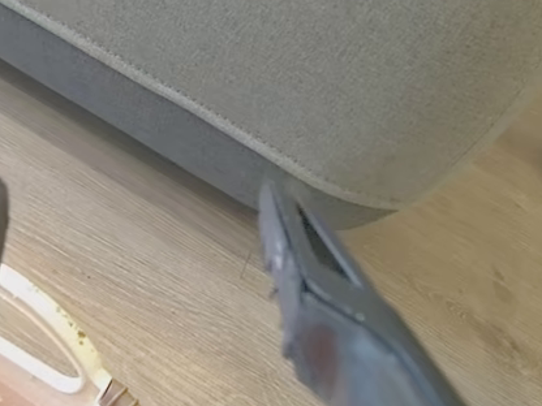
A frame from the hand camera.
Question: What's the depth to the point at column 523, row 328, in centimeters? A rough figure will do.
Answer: 68

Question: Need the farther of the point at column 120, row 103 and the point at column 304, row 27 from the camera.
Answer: point at column 120, row 103

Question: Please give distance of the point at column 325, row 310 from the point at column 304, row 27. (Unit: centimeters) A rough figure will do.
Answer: 33

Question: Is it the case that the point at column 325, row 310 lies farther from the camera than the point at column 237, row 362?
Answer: No

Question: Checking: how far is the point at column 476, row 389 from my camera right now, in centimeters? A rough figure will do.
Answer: 59

